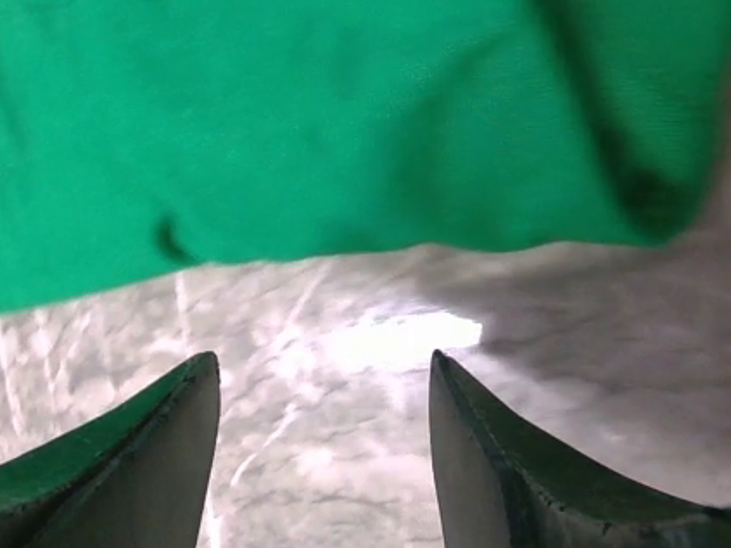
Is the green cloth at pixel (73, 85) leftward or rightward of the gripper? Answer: left
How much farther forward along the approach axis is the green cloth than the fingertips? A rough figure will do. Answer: 3 in
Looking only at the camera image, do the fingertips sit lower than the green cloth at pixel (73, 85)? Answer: yes
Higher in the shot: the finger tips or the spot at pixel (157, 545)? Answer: the finger tips
